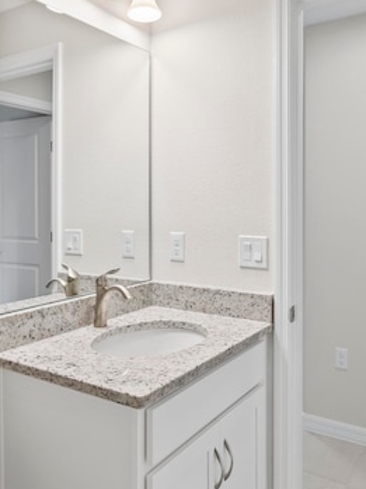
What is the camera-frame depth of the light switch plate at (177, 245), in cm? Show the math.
Edges: (177, 231), (177, 262)
Actual size across the line of sight ≈ 12.6 cm
Size in the image = 262 - 231 = 31 px
Focal length ≈ 450 px
Depth = focal length · actual size / size in the image = 450 · 12.6 / 31 = 182.9 cm
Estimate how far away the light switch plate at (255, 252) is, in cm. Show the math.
Edges: (253, 235), (253, 269)
Actual size across the line of sight ≈ 12.4 cm
Size in the image = 269 - 235 = 34 px
Depth = focal length · actual size / size in the image = 450 · 12.4 / 34 = 164.1 cm
